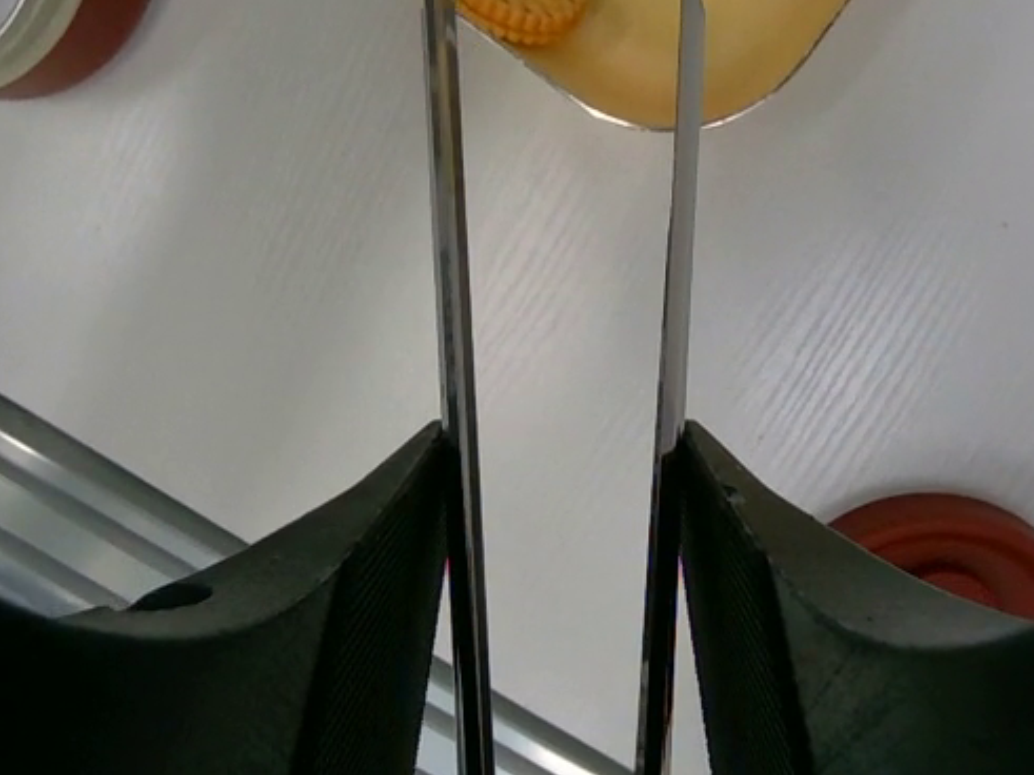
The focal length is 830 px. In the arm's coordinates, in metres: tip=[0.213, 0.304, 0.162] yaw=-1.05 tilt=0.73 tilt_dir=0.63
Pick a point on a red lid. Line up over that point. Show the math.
Red lid: at (952, 542)
Going straight down, the gripper lands at: (606, 313)
Error right in the picture ≈ 0.122 m
Error up in the picture ≈ -0.076 m
Picture right, in the arm's axes = (cos(yaw), sin(yaw)) = (cos(-1.05), sin(-1.05)) = (0.498, -0.867)
Picture up, in the arm's axes = (-sin(yaw), cos(yaw)) = (0.867, 0.498)
Move = error right × picture right + error up × picture up = 0.122 × (0.498, -0.867) + (-0.076) × (0.867, 0.498) = (-0.005, -0.144) m
New position = tip + move = (0.213, 0.304) + (-0.005, -0.144) = (0.208, 0.160) m
Distance to move = √((-0.005)² + (-0.144)²) = 0.144 m
Lined up before moving (within 0.02 m)? 0.144 ≥ 0.02, so no
